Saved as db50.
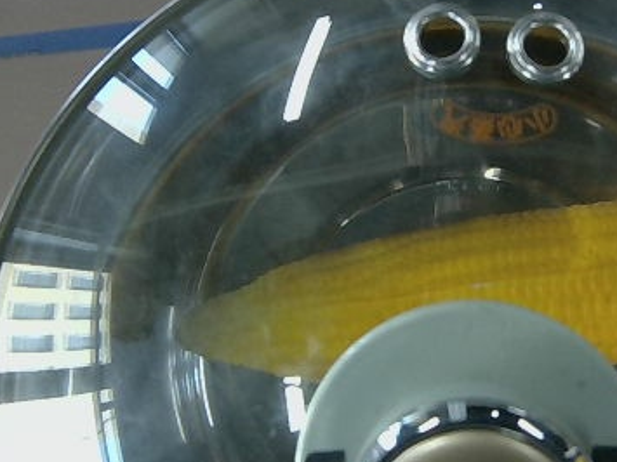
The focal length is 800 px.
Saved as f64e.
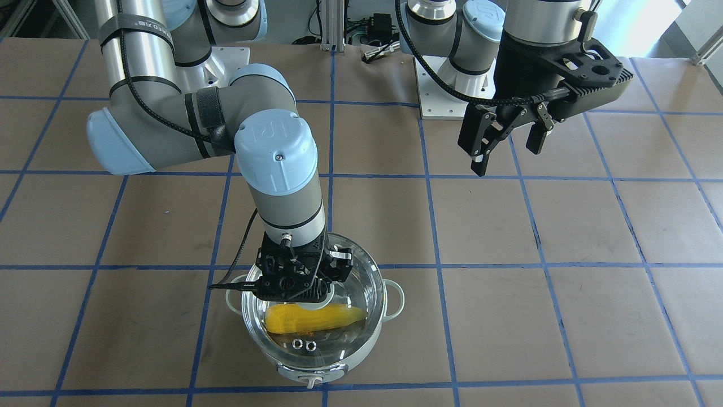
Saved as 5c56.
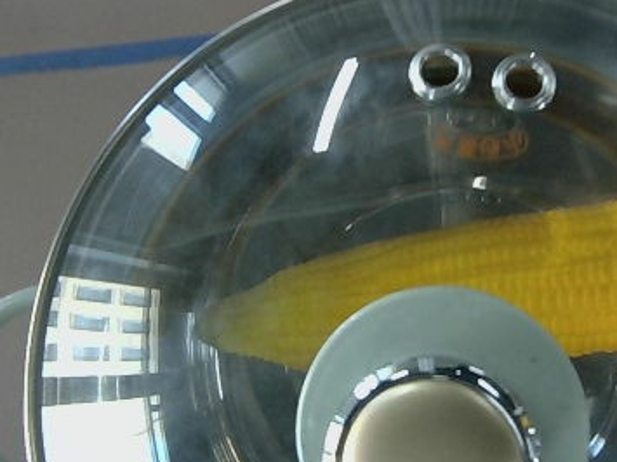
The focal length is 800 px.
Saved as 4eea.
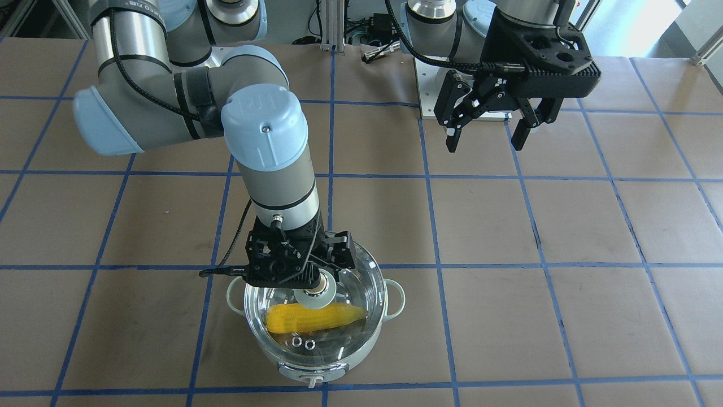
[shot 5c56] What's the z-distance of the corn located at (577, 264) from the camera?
Looks like 24.8 cm.
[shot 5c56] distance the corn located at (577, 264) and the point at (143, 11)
My estimate is 23.5 cm.
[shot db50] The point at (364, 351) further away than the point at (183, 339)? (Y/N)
N.
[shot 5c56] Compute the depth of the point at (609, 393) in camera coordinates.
It's about 29.1 cm away.
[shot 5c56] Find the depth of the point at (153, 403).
Roughly 27.3 cm.
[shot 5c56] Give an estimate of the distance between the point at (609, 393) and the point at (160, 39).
Roughly 24.8 cm.
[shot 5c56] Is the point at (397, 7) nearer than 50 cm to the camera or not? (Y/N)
Y.
